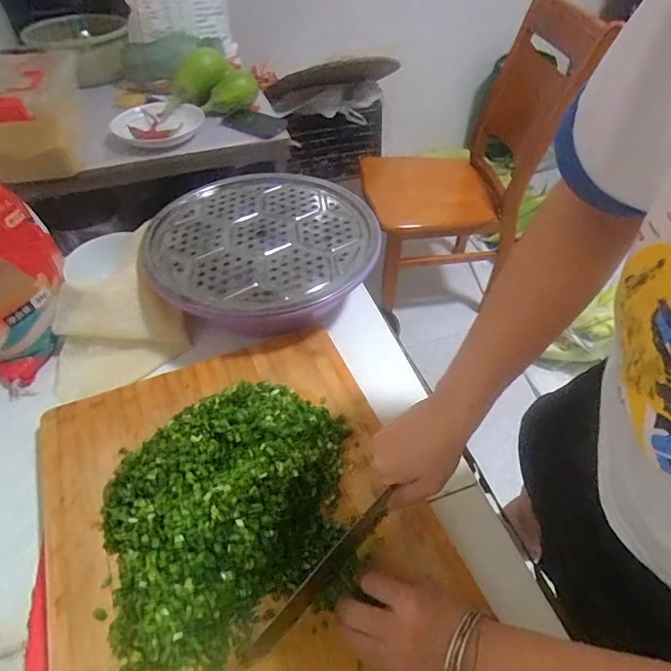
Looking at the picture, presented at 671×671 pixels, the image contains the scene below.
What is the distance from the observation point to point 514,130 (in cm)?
136.7

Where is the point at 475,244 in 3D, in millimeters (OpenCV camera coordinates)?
(591, -381, 1924)

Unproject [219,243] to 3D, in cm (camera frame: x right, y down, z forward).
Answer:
(-17.3, -13.7, 68.1)

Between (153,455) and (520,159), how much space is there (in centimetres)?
122.8

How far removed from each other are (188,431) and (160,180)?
0.74 m

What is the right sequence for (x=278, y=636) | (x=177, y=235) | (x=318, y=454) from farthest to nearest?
(x=177, y=235), (x=318, y=454), (x=278, y=636)

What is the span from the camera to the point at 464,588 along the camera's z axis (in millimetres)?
434

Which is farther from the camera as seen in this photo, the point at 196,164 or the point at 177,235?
the point at 196,164

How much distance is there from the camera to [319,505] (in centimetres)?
47.8

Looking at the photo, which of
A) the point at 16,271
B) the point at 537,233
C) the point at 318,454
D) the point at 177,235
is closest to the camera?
the point at 537,233

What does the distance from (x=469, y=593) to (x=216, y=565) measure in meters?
0.24

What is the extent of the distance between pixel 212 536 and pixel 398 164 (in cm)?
146.2

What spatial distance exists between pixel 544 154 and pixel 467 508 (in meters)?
1.02

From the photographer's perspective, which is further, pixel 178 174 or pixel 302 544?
pixel 178 174

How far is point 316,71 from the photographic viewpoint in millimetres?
1615

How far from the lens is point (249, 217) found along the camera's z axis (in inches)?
28.67

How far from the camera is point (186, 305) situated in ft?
1.93

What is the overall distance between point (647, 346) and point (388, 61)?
1.86 metres

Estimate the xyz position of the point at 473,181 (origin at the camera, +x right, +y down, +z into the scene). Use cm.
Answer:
(44.3, -49.4, 146.3)

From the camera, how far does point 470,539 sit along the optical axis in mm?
569

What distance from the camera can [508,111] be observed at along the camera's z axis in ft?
4.75

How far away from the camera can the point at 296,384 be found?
59.3 centimetres

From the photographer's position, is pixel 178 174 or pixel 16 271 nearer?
pixel 16 271
